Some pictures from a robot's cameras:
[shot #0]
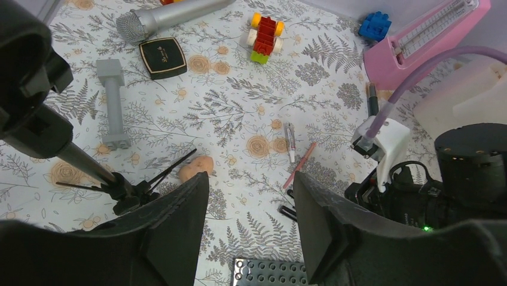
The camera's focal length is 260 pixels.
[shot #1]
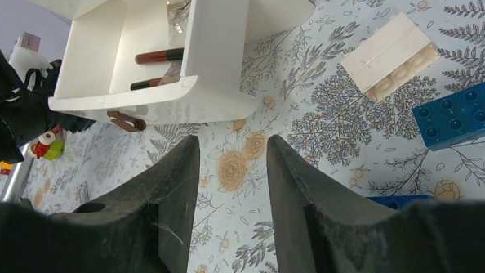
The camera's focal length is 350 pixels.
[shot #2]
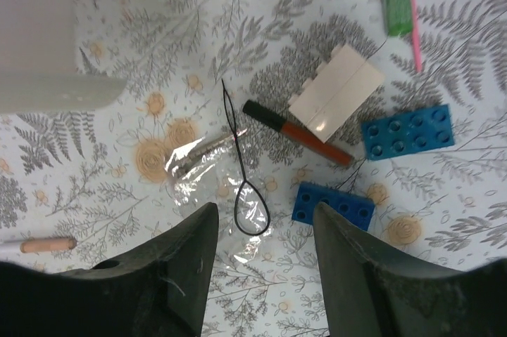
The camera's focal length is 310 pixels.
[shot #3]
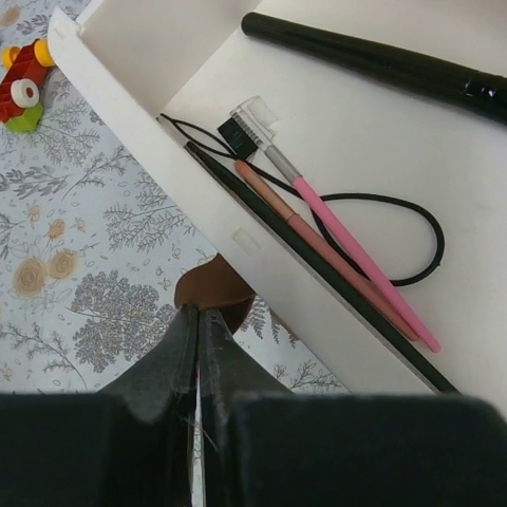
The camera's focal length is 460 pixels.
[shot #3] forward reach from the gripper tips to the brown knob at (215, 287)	0.8 cm
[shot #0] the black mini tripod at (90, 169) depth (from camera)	16.6 cm
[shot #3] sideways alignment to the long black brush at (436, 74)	9.2 cm right
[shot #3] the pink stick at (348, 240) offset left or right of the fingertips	6.0 cm right
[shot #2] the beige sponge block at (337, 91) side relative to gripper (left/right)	right
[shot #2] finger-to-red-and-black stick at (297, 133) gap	12.2 cm
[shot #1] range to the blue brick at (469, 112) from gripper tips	18.9 cm
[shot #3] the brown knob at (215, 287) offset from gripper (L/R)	0.5 cm right
